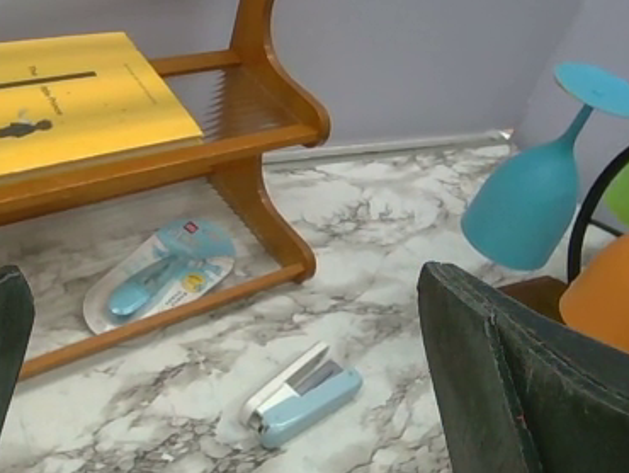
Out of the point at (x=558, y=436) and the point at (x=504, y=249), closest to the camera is the point at (x=558, y=436).
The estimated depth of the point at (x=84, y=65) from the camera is 0.521 meters.
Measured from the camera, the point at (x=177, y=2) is 0.609 meters away.
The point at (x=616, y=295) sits 0.523 meters from the camera.
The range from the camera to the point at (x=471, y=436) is 0.121 meters.
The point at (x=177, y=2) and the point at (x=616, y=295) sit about 0.451 meters from each other.
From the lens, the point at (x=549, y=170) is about 0.558 meters away.
